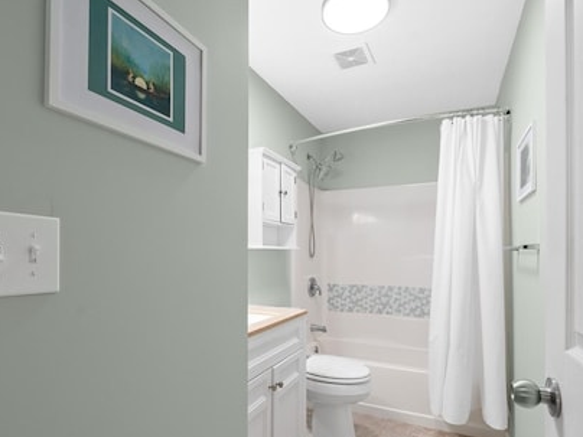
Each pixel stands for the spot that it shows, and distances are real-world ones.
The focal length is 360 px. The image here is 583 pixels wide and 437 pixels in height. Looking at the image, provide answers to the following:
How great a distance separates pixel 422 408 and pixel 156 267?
102 inches

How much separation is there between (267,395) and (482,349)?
1.40 m

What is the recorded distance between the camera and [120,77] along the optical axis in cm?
70

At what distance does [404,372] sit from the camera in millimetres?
2747

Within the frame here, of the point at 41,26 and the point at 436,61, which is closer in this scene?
the point at 41,26

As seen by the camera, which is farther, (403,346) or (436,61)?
(403,346)

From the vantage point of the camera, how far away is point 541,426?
4.77ft

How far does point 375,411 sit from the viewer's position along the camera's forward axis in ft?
8.87

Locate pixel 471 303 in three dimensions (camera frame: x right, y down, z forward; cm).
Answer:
(109, 54, 226)

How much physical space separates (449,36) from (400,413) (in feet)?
8.11

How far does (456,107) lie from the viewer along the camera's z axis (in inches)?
119

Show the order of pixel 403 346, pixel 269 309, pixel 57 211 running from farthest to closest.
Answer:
pixel 403 346 > pixel 269 309 > pixel 57 211

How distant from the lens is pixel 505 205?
243cm

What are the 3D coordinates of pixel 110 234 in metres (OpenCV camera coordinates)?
(-0.35, 0.03, 0.66)

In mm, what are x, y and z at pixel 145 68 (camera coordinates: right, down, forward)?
(-311, -311, 762)

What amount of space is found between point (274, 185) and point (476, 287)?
141cm

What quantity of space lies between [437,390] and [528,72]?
1813 mm

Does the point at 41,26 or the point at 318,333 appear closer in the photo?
the point at 41,26

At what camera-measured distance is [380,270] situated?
330 cm

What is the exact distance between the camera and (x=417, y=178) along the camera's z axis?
3.18 meters

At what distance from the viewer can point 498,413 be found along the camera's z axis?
6.68 feet

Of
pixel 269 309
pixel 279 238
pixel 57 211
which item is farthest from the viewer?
pixel 279 238

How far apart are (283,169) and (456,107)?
157 centimetres
